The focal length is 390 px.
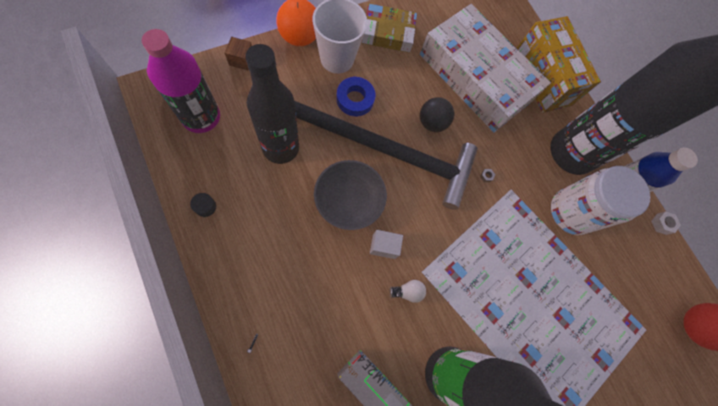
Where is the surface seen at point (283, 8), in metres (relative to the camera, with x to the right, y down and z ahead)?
(-0.122, -0.313, 0.625)

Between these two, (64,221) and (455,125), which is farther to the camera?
(64,221)

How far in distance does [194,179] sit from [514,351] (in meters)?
0.548

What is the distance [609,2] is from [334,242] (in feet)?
5.701

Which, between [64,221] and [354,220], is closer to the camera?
[354,220]

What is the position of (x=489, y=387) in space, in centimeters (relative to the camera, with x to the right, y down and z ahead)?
(12.4, 17.6, 36.9)

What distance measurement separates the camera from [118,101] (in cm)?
58.5

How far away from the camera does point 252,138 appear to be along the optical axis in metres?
0.625

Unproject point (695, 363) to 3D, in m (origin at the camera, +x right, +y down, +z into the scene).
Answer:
(0.519, 0.248, 0.598)

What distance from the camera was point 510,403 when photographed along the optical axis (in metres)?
0.344

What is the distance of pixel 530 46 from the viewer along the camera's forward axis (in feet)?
2.224

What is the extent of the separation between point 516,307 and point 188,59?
1.911 ft

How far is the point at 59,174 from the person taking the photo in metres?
1.195

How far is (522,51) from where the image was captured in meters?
0.700

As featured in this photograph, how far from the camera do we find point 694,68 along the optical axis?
0.430 m

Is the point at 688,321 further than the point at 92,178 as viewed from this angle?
No

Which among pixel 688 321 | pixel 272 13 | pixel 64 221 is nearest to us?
pixel 688 321

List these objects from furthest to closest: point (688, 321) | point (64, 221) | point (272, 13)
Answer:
point (272, 13) → point (64, 221) → point (688, 321)

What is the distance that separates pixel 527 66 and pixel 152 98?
2.025ft

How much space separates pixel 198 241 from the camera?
0.572 m

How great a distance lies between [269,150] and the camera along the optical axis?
1.867 feet

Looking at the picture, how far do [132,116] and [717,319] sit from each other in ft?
3.051

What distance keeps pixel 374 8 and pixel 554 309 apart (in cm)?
58.4
